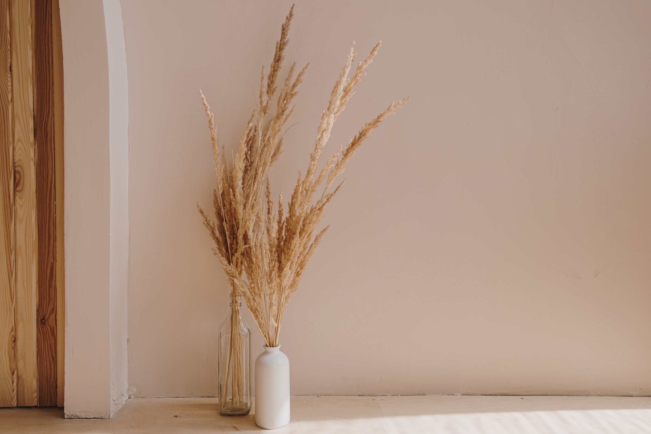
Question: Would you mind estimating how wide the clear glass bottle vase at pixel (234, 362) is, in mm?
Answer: The clear glass bottle vase at pixel (234, 362): about 77 millimetres.

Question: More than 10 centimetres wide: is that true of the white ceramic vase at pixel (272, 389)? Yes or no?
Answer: No.

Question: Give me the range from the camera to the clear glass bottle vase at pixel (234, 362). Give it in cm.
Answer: Roughly 126.1 centimetres.

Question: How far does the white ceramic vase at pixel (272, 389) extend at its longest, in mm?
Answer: 199 millimetres end to end.

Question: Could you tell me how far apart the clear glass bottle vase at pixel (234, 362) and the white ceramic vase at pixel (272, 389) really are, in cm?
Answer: About 13.2 centimetres, straight-line.

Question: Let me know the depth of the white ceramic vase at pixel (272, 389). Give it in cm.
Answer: Around 119.3 centimetres.

